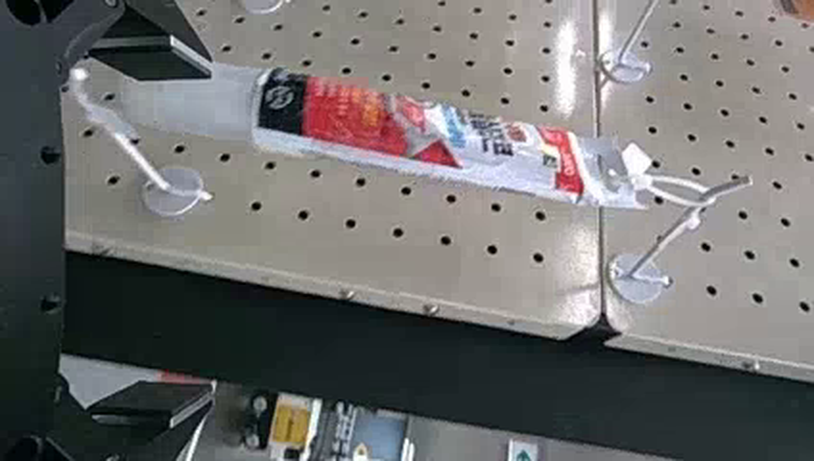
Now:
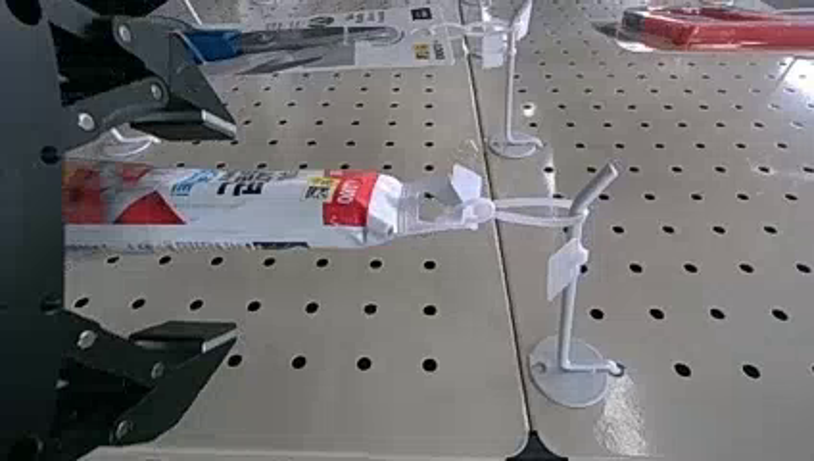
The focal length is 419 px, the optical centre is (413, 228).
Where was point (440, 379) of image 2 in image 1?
[544, 270]
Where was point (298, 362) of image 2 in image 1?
[445, 240]
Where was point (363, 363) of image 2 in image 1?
[491, 250]
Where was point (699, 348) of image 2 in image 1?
[728, 278]
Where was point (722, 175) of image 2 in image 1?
[800, 132]
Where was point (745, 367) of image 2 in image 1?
[754, 295]
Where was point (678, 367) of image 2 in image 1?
[709, 288]
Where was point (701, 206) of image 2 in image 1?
[770, 160]
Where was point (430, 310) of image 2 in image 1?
[541, 215]
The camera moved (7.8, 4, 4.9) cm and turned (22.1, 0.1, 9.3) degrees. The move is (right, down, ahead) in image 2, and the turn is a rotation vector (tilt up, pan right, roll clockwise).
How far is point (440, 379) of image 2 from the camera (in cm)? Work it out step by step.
In image 1: (544, 270)
Lens distortion: small
With the camera's turn undone = (544, 270) rotated by (-22.1, -0.1, -9.3) degrees = (578, 422)
Shift in x = 578 - 440 = 138 px
Pixels from centre = 578 - 413 = 165 px
Depth = (focal length * move right - pixels from centre * move ahead) / shift = (419 * 7.8 - 165 * 4.9) / 138 = (3268.2 - 808.5) / 138 = 2459.7 / 138 = 17.8 cm
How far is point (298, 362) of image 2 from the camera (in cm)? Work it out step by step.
In image 1: (445, 240)
Lens distortion: small
With the camera's turn undone = (445, 240) rotated by (-22.1, -0.1, -9.3) degrees = (463, 405)
Shift in x = 463 - 298 = 165 px
Pixels from centre = 463 - 413 = 50 px
Depth = (focal length * move right - pixels from centre * move ahead) / shift = (419 * 7.8 - 50 * 4.9) / 165 = (3268.2 - 245) / 165 = 3023.2 / 165 = 18.3 cm
